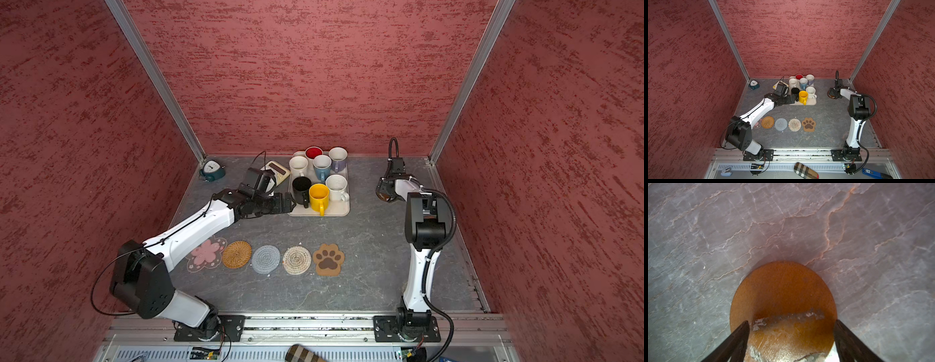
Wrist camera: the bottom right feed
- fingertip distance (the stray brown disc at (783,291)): 3.2 centimetres
